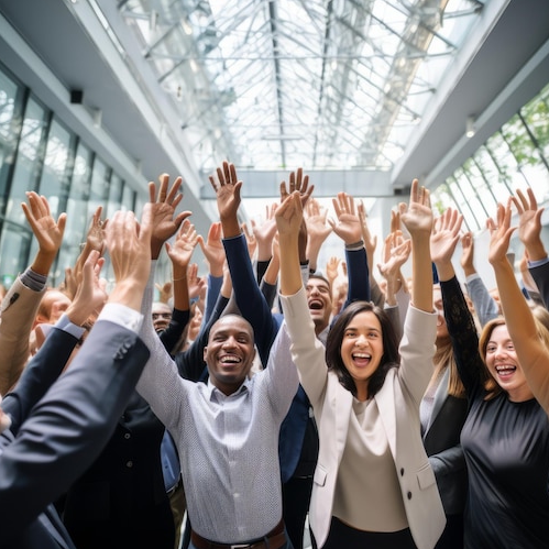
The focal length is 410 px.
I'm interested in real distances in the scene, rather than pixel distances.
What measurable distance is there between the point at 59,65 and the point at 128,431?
6643mm

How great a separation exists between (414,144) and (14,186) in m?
8.35

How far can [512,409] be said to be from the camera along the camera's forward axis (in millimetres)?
1708

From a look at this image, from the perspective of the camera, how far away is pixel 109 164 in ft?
31.3

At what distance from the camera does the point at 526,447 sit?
1.56m

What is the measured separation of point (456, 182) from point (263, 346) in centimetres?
1093

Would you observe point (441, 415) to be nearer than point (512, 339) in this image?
No

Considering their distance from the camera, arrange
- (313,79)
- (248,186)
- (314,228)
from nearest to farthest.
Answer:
(314,228), (313,79), (248,186)

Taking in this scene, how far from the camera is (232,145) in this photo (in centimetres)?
1405

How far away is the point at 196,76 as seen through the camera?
10028 mm

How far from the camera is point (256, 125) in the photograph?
44.1 ft

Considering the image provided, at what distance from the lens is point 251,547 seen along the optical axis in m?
1.44

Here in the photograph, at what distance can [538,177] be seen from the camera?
809cm

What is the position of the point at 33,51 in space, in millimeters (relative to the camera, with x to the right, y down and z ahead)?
(-3410, -3168, 6223)

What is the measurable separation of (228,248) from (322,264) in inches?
707

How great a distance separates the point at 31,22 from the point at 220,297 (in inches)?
217

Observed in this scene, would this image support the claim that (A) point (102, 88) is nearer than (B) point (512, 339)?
No

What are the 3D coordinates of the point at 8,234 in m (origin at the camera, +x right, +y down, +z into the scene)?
(-3.73, -0.55, 6.06)

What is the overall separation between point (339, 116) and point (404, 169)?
2.45 m

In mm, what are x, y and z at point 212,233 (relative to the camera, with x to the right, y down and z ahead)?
(-396, -262, 2740)

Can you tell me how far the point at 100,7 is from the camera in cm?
637

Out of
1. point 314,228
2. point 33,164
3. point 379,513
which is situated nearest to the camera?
point 379,513

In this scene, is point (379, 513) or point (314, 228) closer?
point (379, 513)
